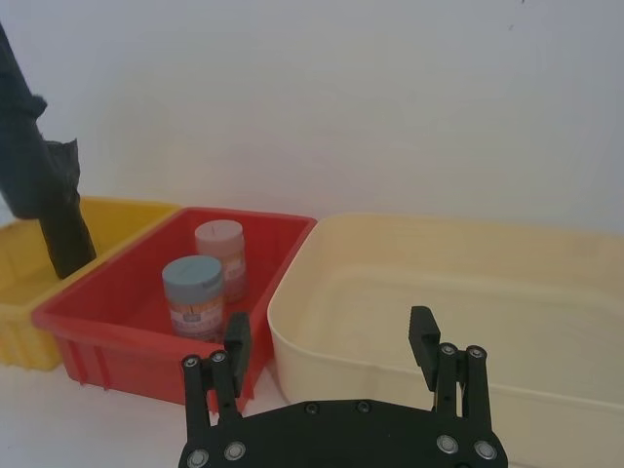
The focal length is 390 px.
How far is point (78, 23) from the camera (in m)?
0.475
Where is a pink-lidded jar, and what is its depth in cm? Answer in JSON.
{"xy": [219, 239], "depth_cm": 37.1}
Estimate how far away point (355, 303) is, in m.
0.413
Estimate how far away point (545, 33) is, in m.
0.349
